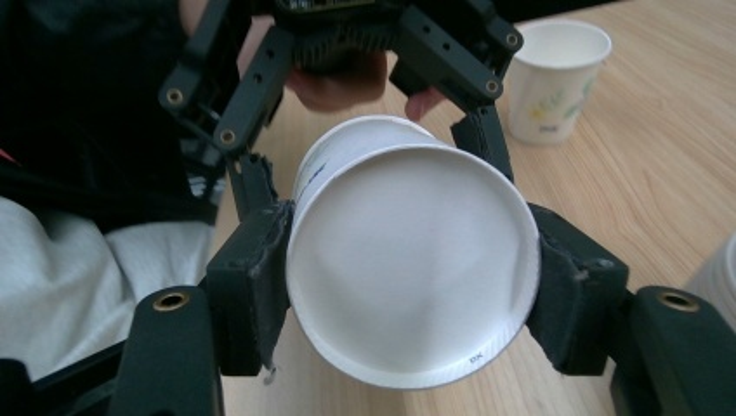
Ranking pixel <259, 331> and pixel <294, 377> by distance from the camera, which comes out farther?
Pixel <294, 377> is further away.
If I drew a straight line from pixel <335, 172> to pixel <393, 156>, how long would it be?
Just about 0.012 metres.
Work out which of pixel <391, 113> and pixel <335, 172> is closer to the camera.
Pixel <335, 172> is in front.
Please give distance of pixel <391, 113> from pixel <422, 195>.
Straight line: 0.325 metres.
In this picture, how far from the camera is pixel <422, 195>?
0.079 metres.
Report the depth value at pixel <393, 156>.
The depth is 0.077 metres.
Check whether the distance from the camera to pixel <530, 288> is below 0.1 metres.
yes
